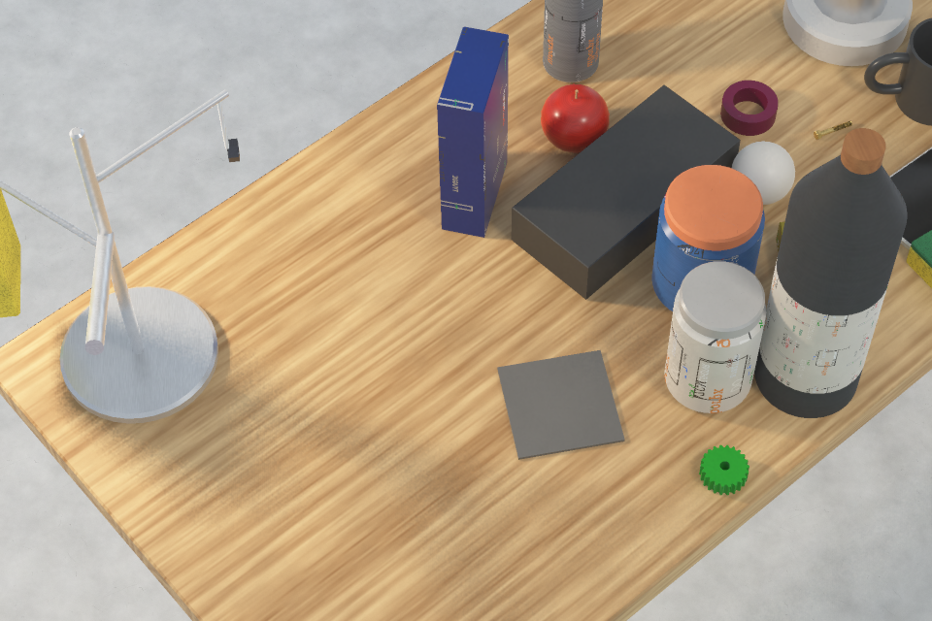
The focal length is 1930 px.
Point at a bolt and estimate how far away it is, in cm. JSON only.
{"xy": [831, 130], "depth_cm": 177.7}
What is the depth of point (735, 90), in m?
1.788
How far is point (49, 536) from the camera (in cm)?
239.5
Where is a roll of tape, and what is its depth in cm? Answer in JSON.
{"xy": [746, 120], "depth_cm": 176.7}
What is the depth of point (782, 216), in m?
1.730
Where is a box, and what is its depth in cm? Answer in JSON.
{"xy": [473, 131], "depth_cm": 159.9}
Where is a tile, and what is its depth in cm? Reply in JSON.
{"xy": [560, 405], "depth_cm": 161.9}
